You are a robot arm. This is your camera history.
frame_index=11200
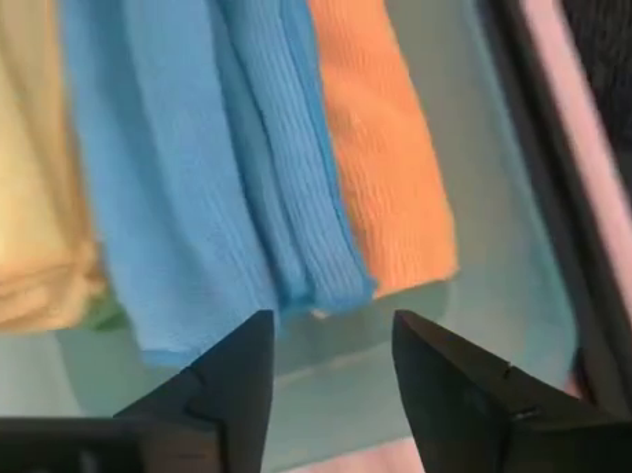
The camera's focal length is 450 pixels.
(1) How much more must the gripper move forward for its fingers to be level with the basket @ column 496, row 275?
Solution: 80 mm
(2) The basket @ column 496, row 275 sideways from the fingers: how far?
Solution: right by 77 mm
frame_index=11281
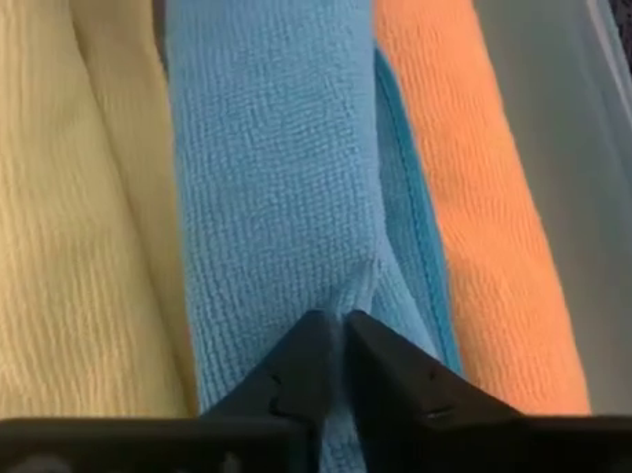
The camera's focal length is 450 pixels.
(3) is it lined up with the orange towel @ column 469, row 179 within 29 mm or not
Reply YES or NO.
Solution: NO
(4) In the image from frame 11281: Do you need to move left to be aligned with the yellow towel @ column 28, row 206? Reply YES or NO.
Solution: YES
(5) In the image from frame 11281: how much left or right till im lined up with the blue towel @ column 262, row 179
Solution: left by 18 mm
